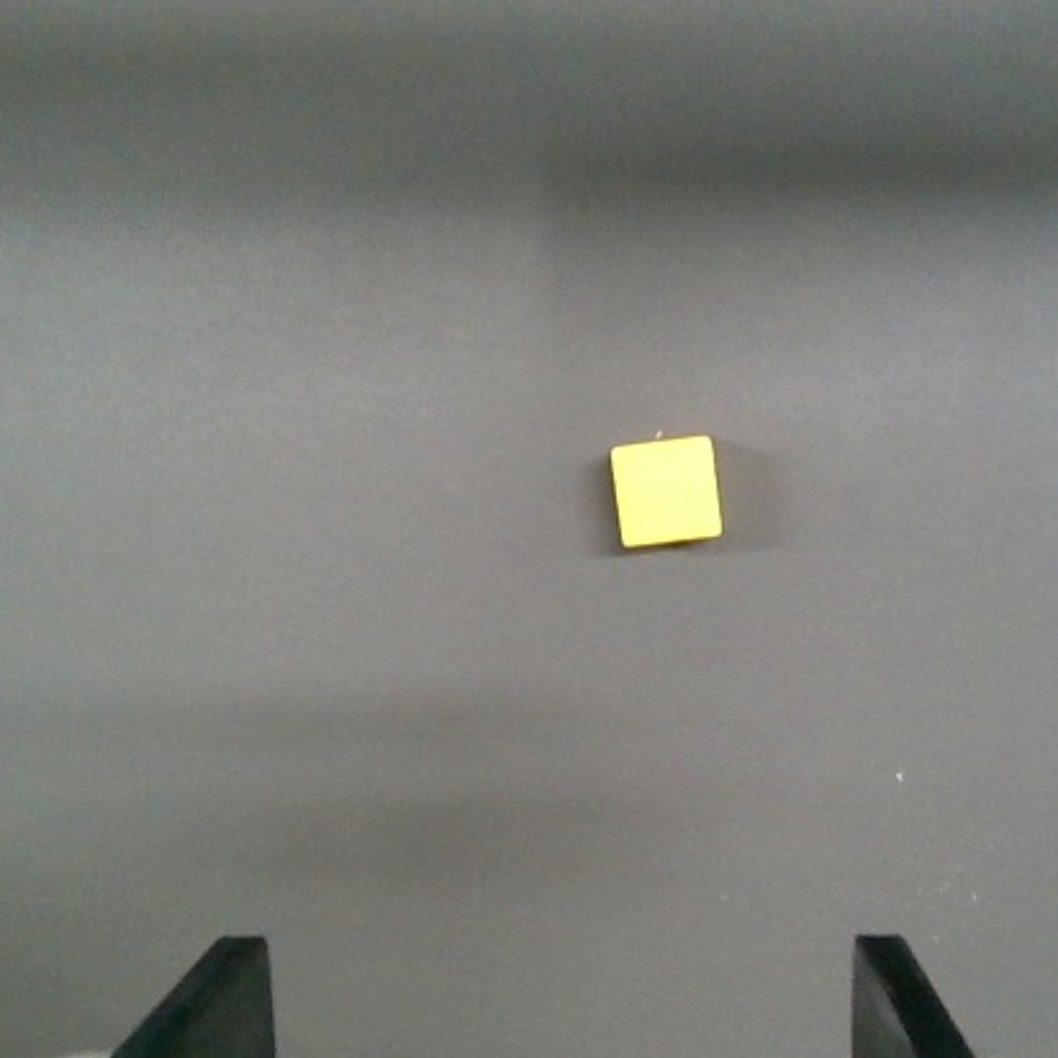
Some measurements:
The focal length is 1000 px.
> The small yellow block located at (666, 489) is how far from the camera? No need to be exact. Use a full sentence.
The small yellow block located at (666, 489) is at a depth of 50 cm.
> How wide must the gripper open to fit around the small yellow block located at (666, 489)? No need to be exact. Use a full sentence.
The small yellow block located at (666, 489) is roughly 5 cm across.
